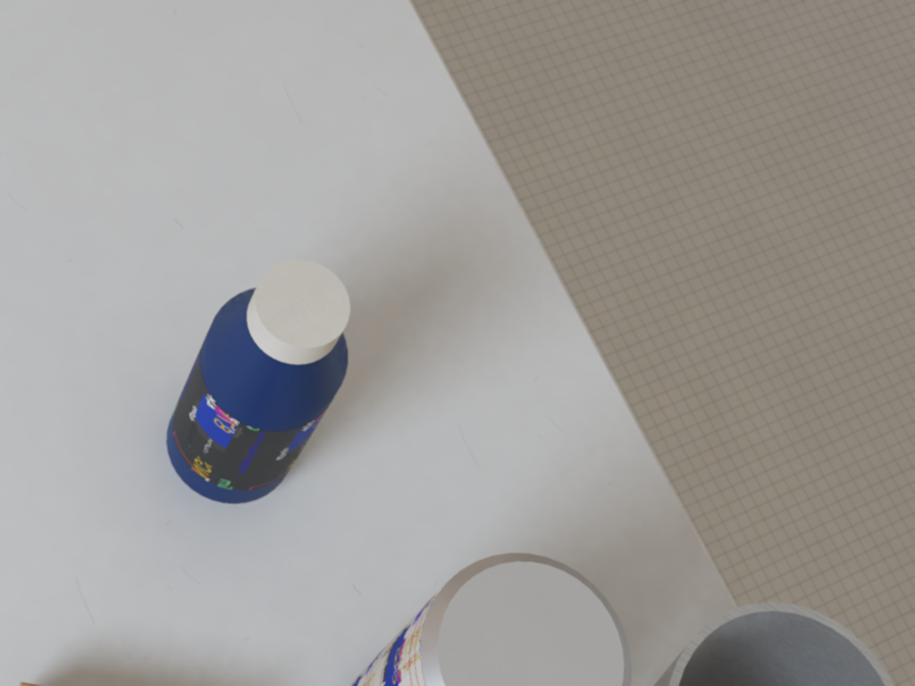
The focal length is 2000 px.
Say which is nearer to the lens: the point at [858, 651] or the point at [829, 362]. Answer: the point at [858, 651]
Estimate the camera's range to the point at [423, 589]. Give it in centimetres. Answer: ~72.3 centimeters
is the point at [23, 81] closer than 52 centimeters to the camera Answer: no
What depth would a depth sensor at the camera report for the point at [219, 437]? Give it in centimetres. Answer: ~66.6 centimeters
